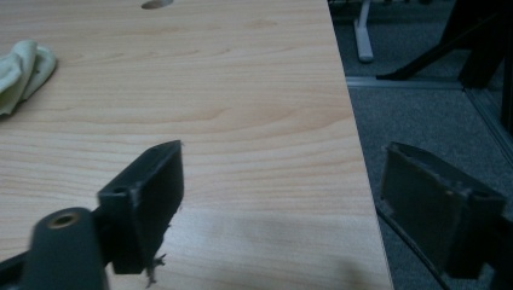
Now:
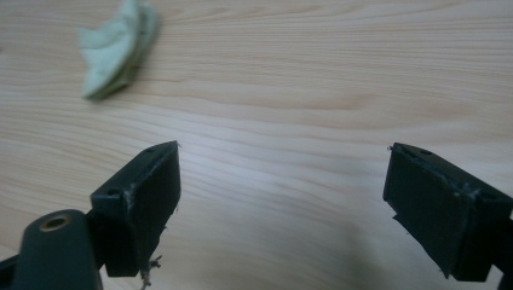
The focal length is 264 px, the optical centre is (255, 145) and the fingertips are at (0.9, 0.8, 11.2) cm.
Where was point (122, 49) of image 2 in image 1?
[7, 81]
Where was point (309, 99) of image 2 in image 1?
[176, 115]
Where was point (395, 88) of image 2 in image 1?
[244, 103]
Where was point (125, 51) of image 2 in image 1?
[8, 83]
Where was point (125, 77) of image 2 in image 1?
[8, 108]
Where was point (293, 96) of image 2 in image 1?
[164, 113]
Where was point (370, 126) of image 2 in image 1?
[222, 130]
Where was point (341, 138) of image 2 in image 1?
[198, 140]
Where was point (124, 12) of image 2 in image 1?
[14, 52]
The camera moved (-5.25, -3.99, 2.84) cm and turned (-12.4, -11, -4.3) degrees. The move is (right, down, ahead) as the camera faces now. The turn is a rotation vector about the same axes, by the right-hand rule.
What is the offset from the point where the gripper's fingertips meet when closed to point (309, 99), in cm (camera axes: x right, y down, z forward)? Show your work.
Same point in image 1: (176, 115)
Lens distortion: small
Corrected for the turn = (176, 115) rotated by (12.4, 11, 4.3) degrees = (231, 53)
Shift in x = 231 - 309 = -78 px
Pixels from centre = 231 - 255 = -24 px
Depth = (focal length * move right - pixels from centre * move ahead) / shift = (264 * (-5.25) - (-24) * 2.84) / (-78) = (-1386 - (-68.16)) / (-78) = -1317.84 / (-78) = 16.9 cm
Right of the camera = (x - centre x) * depth / focal length = (309 - 255) * 16.9 / 264 = 3.5 cm
Down from the camera = (y - centre y) * depth / focal length = (99 - 145) * 16.9 / 264 = -2.9 cm
From the fingertips = (right, down, depth) - fingertips = (3.5, -2.9, 16.9) - (0.9, 0.8, 11.2) = (2.6, -3.7, 5.7) cm
Would the fingertips close on that exact spot? no
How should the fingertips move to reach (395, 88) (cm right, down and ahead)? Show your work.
Same point in image 1: (244, 103)
Lens distortion: small
Corrected for the turn = (244, 103) rotated by (12.4, 11, 4.3) degrees = (302, 42)
Shift in x = 302 - 395 = -93 px
Pixels from centre = 302 - 255 = 47 px
Depth = (focal length * move right - pixels from centre * move ahead) / shift = (264 * (-5.25) - 47 * 2.84) / (-93) = (-1386 - 133.48) / (-93) = -1519.48 / (-93) = 16.3 cm
Right of the camera = (x - centre x) * depth / focal length = (395 - 255) * 16.3 / 264 = 8.6 cm
Down from the camera = (y - centre y) * depth / focal length = (88 - 145) * 16.3 / 264 = -3.5 cm
From the fingertips = (right, down, depth) - fingertips = (8.6, -3.5, 16.3) - (0.9, 0.8, 11.2) = (7.7, -4.3, 5.1) cm
Would the fingertips close on that exact spot? no
